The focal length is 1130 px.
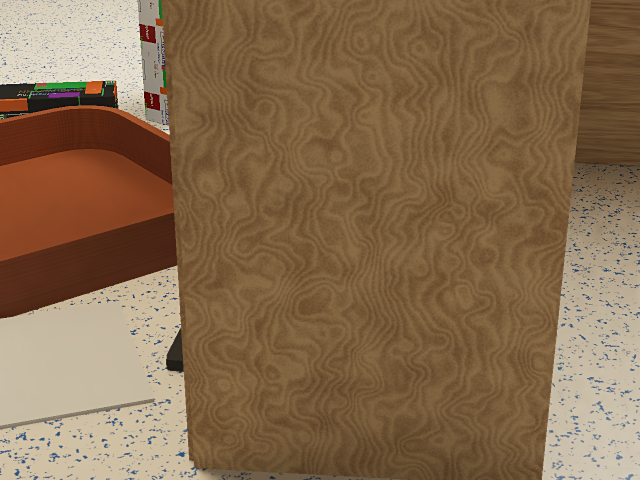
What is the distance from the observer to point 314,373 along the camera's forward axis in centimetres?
48.7

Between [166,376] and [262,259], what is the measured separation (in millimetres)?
145

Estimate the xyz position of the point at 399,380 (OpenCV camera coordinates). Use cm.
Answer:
(3.4, 6.0, 48.5)

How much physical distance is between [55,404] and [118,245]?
0.448ft

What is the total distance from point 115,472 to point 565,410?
0.219m

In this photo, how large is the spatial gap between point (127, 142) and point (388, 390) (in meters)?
0.426

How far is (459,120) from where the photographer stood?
433 mm

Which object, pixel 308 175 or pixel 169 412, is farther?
pixel 169 412

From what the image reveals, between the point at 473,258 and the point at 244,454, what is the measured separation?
0.461 ft

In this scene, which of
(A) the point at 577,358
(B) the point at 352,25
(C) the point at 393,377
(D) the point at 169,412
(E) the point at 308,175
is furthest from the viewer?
(A) the point at 577,358

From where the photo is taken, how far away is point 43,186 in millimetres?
808

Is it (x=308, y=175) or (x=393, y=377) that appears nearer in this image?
(x=308, y=175)

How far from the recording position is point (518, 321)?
46.8 cm

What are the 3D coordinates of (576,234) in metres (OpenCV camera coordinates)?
(0.168, -0.004, 0.742)

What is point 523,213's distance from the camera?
0.447m

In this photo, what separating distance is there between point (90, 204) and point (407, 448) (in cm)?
36.1

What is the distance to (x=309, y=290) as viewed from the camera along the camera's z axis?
47.0cm

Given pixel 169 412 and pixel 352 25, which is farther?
pixel 169 412

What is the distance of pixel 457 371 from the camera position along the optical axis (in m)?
0.480

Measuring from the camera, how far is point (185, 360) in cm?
49.6

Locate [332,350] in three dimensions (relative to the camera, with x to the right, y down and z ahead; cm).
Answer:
(0.5, 4.7, 48.1)

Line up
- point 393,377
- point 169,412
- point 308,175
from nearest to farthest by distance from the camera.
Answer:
point 308,175 → point 393,377 → point 169,412

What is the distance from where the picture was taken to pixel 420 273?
46.2 cm
